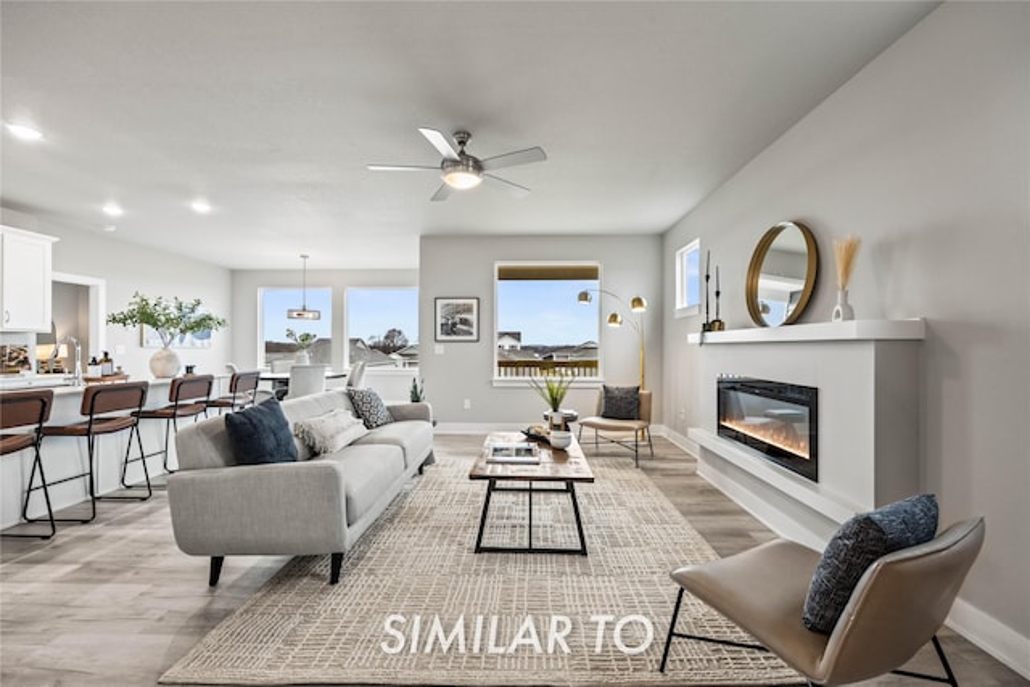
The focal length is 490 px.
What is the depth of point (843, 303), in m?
2.456
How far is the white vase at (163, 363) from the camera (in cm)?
425.8
